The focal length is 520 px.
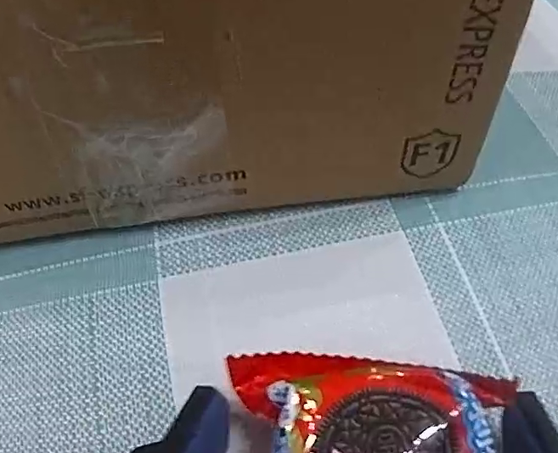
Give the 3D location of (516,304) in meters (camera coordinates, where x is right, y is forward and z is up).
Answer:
(0.070, 0.142, -0.023)

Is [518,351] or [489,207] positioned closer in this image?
[518,351]

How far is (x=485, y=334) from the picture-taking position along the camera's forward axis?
13.7cm

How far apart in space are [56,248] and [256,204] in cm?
7.1

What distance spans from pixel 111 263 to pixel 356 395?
0.091m

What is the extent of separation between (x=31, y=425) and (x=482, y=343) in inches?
5.17

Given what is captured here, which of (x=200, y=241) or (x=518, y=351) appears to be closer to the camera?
(x=518, y=351)

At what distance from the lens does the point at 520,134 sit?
0.185 meters

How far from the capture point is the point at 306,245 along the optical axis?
161 millimetres

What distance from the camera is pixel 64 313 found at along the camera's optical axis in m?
0.153

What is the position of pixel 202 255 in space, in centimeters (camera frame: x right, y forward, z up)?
(-2.4, 16.2, -0.9)

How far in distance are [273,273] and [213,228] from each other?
0.089ft

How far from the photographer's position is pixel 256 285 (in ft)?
0.507

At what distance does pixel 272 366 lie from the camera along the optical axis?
12.8cm

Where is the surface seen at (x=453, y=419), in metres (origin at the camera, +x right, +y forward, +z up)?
(0.039, 0.108, -0.044)

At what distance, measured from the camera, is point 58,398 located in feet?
0.446

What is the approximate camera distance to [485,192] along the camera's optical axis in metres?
0.169

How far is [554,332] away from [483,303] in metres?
0.023

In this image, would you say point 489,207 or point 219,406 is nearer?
point 219,406

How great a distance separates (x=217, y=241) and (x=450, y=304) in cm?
7.4

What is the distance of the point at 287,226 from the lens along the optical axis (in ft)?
0.548
